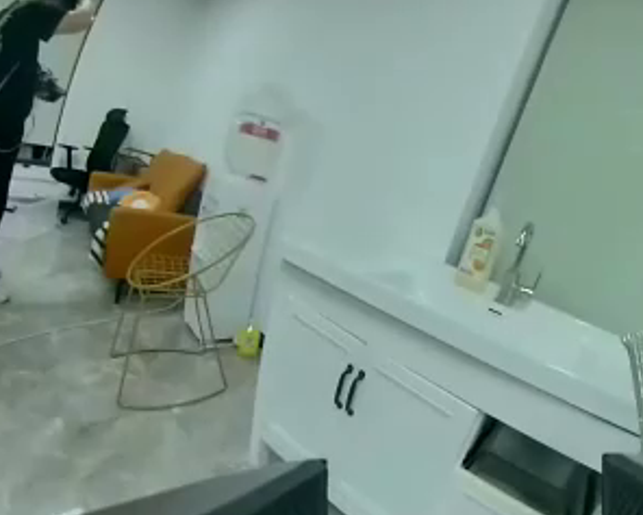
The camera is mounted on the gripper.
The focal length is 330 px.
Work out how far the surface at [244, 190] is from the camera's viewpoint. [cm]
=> 172.7
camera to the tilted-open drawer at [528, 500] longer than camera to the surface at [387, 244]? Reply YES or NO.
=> NO.
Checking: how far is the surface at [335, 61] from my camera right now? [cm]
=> 160.7
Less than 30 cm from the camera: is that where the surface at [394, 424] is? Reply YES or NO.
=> NO.
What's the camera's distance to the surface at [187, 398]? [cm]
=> 135.0
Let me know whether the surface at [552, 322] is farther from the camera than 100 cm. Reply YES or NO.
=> NO.
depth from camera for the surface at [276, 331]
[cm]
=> 94.4
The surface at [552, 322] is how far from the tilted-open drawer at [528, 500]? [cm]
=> 50.4
